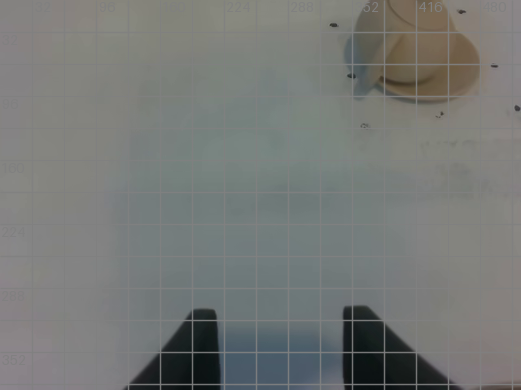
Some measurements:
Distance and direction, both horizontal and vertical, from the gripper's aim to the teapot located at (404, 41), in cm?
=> 11.3 centimetres to the right, 3.4 centimetres up
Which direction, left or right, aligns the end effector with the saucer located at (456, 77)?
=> Right
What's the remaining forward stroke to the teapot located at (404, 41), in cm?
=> 32.6 centimetres
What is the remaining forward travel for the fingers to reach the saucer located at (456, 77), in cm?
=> 35.6 centimetres
